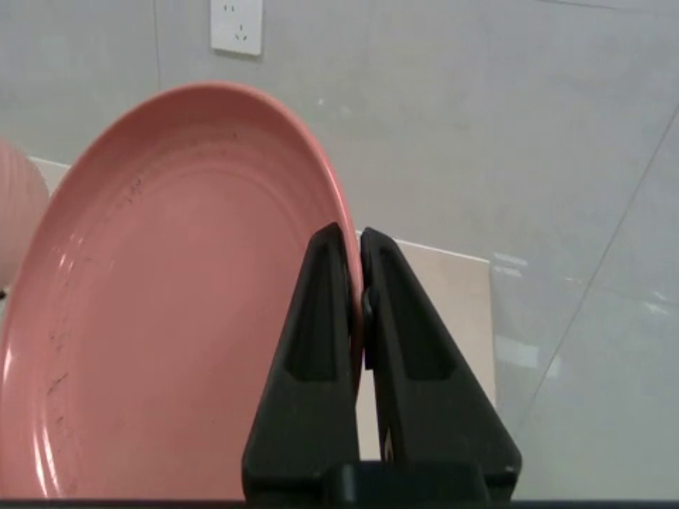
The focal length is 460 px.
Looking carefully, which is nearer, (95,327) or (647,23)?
(95,327)

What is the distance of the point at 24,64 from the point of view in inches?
34.07

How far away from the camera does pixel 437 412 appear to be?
0.233 feet

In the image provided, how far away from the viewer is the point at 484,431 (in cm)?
6.8

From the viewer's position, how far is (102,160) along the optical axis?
0.567 feet

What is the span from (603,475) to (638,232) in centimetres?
58.9

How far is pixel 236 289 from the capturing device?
152mm

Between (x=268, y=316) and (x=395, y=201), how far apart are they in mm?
680

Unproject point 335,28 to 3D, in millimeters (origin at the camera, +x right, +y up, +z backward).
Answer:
(-7, 335, -676)

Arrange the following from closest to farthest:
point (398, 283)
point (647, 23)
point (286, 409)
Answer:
point (286, 409) < point (398, 283) < point (647, 23)

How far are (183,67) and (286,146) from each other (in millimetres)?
745

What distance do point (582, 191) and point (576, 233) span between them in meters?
0.074

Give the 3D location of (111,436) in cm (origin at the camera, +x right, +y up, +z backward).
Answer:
(-8.1, -6.5, -15.8)

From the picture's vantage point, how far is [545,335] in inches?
33.75

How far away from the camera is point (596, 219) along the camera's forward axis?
71.9 centimetres

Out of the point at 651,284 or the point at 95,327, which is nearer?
the point at 95,327

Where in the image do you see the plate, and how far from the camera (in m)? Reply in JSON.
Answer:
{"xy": [167, 296], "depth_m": 0.166}

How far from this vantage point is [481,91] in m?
0.665
